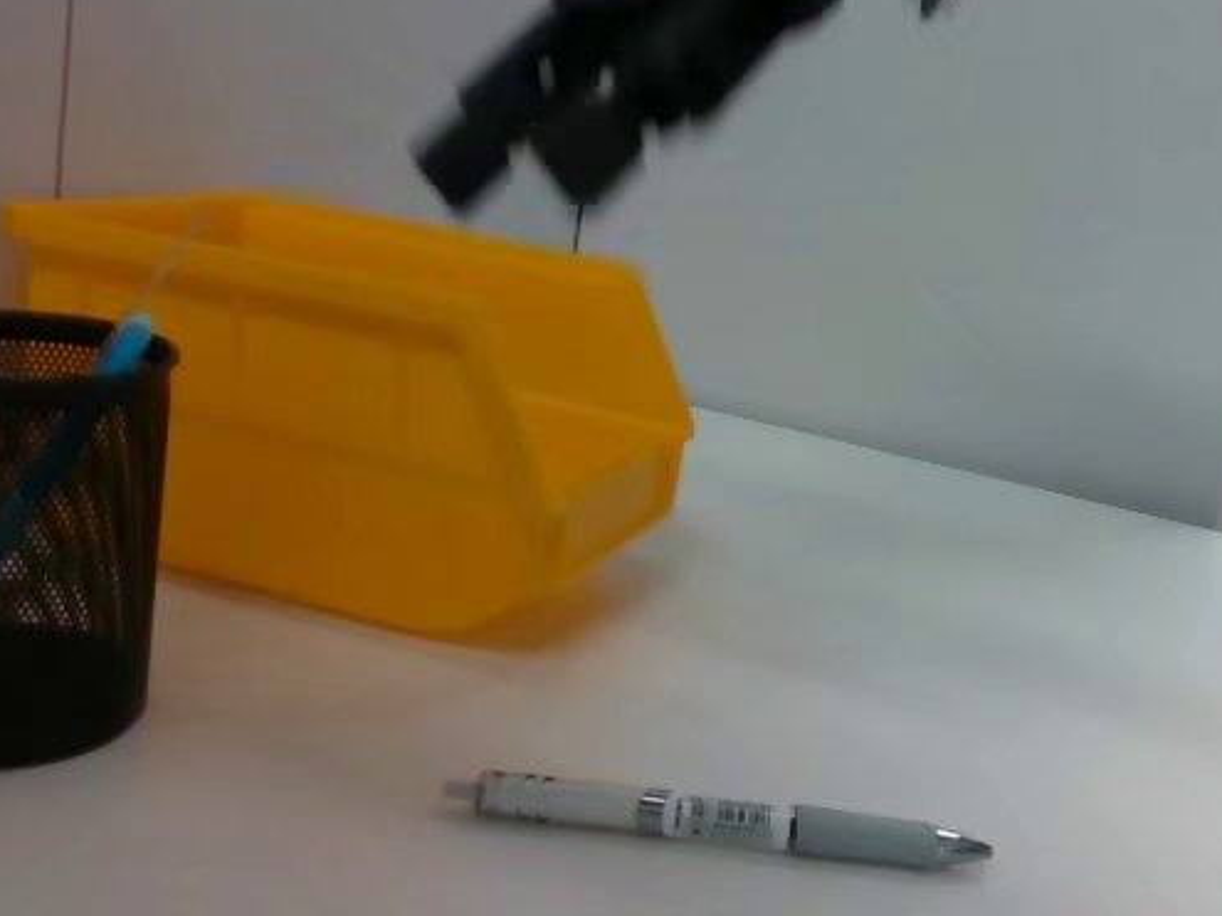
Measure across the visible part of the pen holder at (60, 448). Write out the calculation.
Real size ≈ 12.6 cm
Edges: (65, 317), (65, 756)
Size in pixels = 756 − 317 = 439 px
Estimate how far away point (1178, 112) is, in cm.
80.9
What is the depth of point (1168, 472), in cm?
83.7
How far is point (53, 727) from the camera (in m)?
0.40
